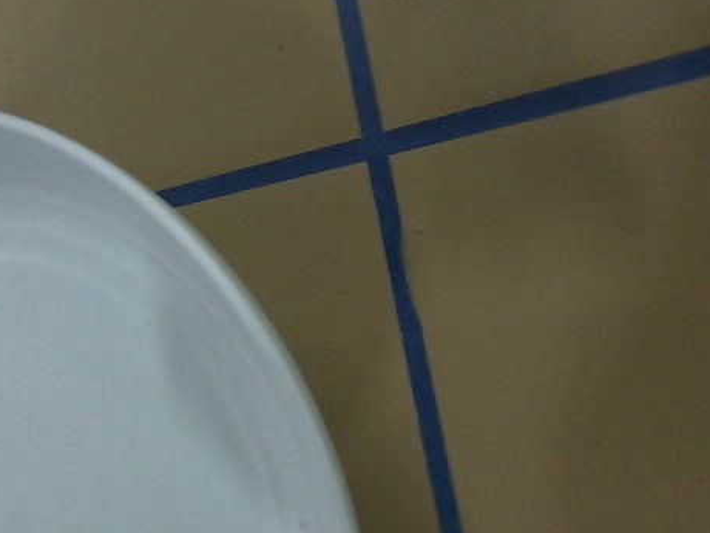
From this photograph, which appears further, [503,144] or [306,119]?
[306,119]

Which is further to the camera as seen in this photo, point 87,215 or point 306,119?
point 306,119

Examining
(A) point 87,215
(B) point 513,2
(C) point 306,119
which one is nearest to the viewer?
(A) point 87,215

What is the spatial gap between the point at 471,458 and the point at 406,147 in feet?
0.429

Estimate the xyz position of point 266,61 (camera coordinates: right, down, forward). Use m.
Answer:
(-0.039, -0.091, 0.312)

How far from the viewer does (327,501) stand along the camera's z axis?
164 millimetres

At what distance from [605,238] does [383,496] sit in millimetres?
144

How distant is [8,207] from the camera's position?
18.0cm

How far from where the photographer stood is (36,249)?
18.4 cm

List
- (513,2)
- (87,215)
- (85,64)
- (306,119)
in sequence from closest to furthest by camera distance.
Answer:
(87,215)
(513,2)
(306,119)
(85,64)

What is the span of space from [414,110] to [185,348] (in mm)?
156

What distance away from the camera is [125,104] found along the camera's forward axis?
1.120ft

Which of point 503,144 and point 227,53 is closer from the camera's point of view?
point 503,144

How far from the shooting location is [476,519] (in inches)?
11.97

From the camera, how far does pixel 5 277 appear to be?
0.188 m

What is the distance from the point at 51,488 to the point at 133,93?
0.683ft

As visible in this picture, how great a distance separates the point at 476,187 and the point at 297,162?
7.9cm

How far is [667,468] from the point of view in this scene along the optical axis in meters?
0.275

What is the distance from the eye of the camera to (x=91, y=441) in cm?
18.7

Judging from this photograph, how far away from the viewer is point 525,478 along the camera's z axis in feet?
0.963

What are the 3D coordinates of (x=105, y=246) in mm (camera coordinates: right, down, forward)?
(-63, -5, 178)

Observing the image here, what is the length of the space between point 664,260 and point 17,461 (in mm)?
224

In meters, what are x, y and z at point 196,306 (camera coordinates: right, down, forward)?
(-0.039, 0.010, 0.174)
